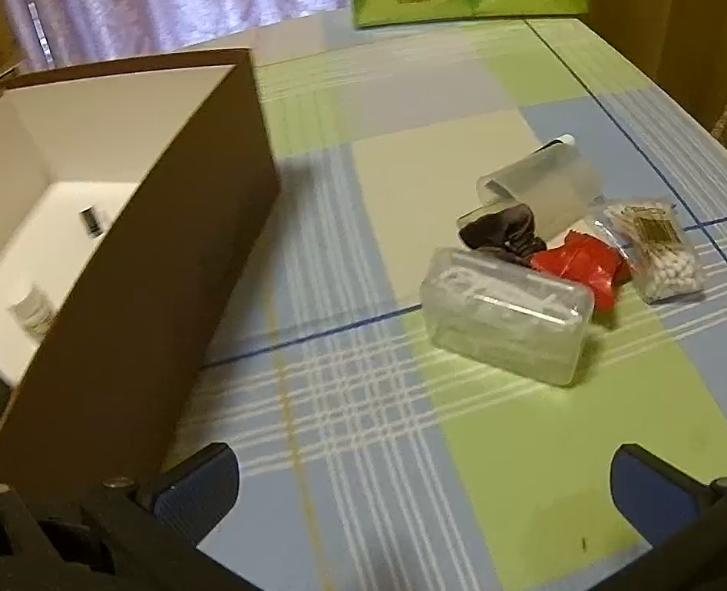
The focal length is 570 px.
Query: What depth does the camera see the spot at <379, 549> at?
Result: Somewhere near 25.2 cm.
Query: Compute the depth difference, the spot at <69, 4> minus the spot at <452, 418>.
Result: 89.5 cm farther.
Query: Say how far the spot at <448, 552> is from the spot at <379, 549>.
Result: 3.3 cm
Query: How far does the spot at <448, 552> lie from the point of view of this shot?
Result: I'd estimate 24.6 cm.
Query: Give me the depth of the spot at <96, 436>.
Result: It's roughly 23.4 cm from the lens.
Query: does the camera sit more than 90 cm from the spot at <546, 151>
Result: no
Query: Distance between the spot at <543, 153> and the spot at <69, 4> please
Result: The distance is about 136.2 cm.
